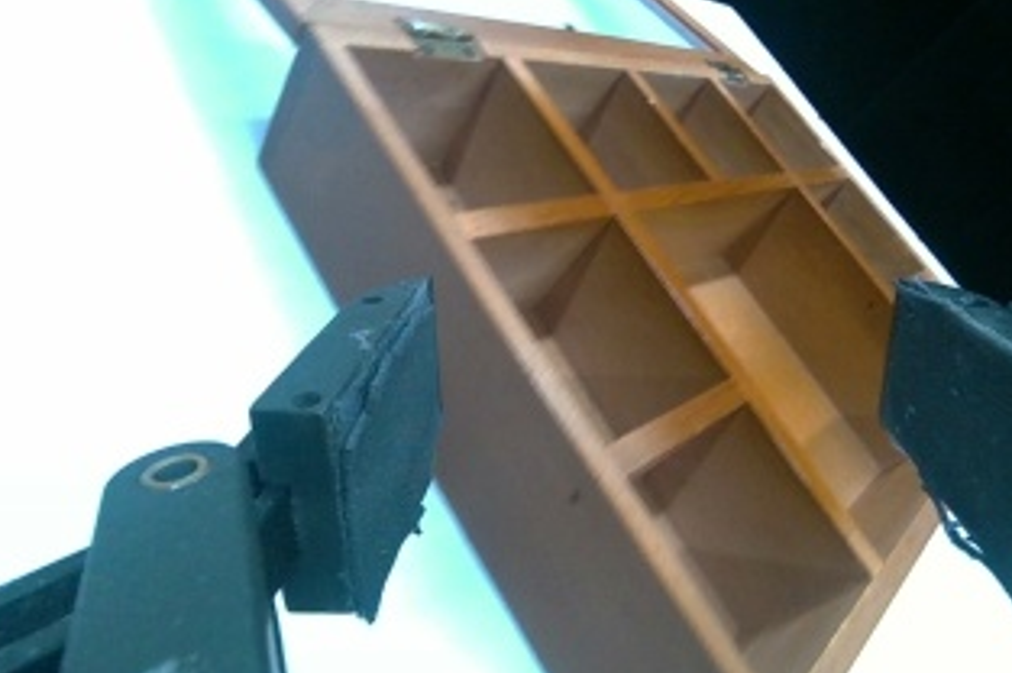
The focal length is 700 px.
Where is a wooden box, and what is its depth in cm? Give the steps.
Location: (590, 176)
Edge pixels: (484, 22), (848, 664)
Apparent size = √((848 - 484)² + (664 - 22)²) = 738 px
Actual size ≈ 20.8 cm
Depth = focal length · actual size / apparent size = 700 · 20.8 / 738 = 19.7 cm
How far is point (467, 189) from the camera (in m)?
0.241
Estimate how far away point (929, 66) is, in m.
1.047
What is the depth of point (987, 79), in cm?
100.4
